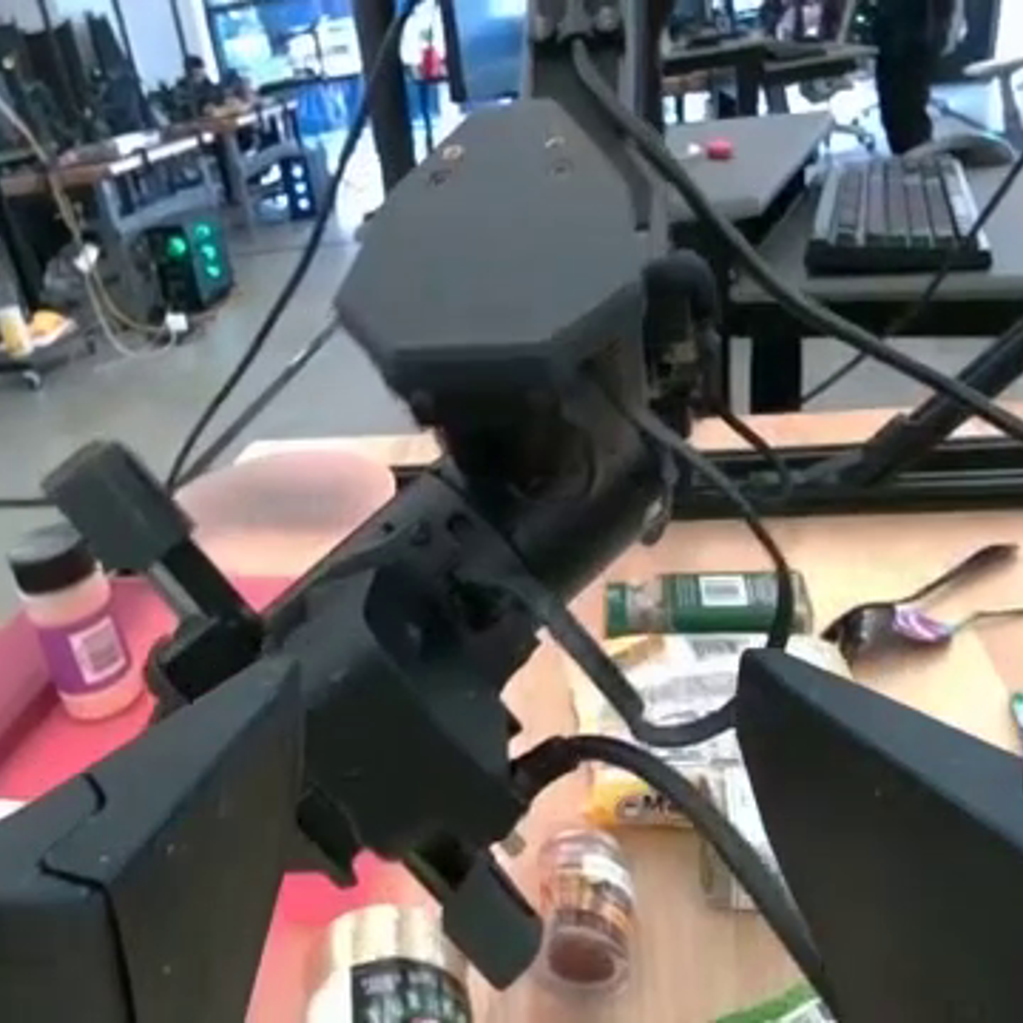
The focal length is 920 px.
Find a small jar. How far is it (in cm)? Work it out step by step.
Pixel: (63, 583)
Endpoints: (43, 530), (107, 715)
Apparent size = sqrt((107 - 43)^2 + (715 - 530)^2) = 196 px
Physical size: about 11.6 cm
Distance = focal length * physical size / apparent size = 920 * 11.6 / 196 = 54.4 cm
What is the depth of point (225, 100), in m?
5.081
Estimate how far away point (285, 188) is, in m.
5.504
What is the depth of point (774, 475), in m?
0.643
